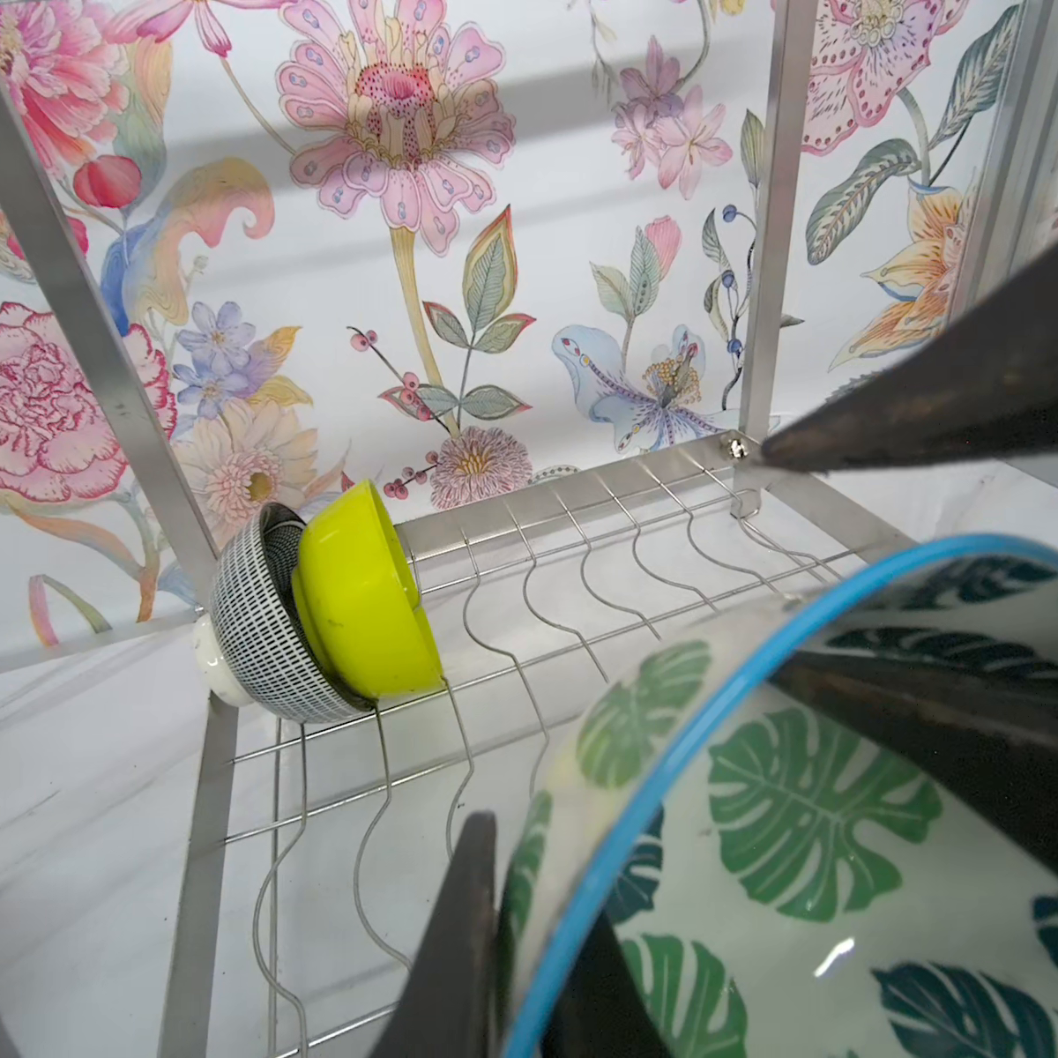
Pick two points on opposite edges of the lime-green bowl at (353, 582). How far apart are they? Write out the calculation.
True size ≈ 8.9 cm
Edges: (322, 510), (392, 694)
Size in the image = √((392 − 322)² + (694 − 510)²) = 197 px
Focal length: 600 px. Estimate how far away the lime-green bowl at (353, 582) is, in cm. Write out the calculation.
Depth = focal length × true size / size in the image = 600 × 8.9 / 197 = 27.1 cm
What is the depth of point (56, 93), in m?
0.34
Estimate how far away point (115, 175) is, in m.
0.37
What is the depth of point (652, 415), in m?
0.55
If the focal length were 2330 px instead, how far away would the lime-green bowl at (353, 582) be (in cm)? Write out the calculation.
Depth = focal length × true size / size in the image = 2330 × 8.9 / 197 = 105.3 cm
